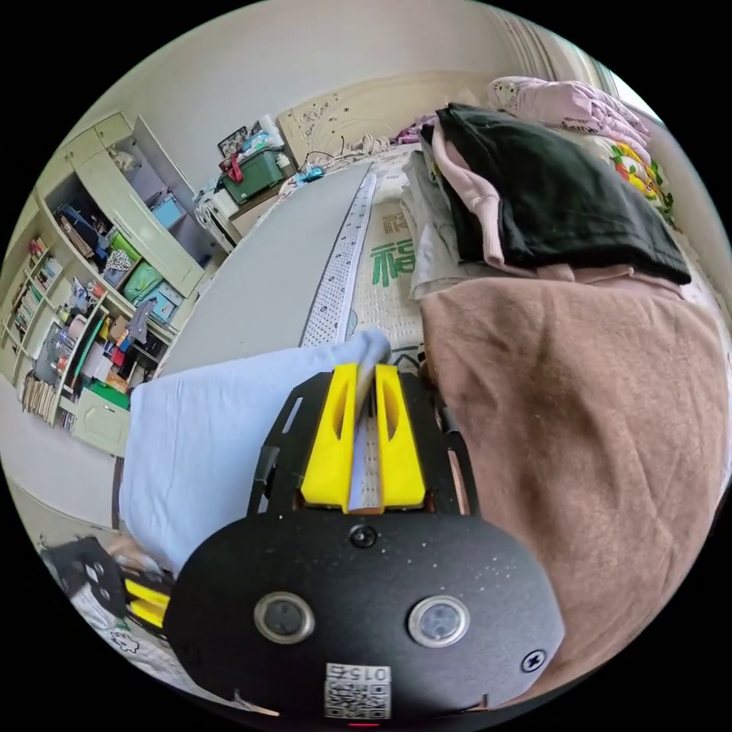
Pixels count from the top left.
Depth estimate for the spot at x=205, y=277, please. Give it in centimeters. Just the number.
210.5
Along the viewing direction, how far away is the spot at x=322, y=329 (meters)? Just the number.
0.279
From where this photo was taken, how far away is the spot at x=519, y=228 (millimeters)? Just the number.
151
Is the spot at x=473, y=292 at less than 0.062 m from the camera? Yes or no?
No.
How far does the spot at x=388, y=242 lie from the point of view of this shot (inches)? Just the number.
14.0
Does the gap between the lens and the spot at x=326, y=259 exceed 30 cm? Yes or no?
Yes.
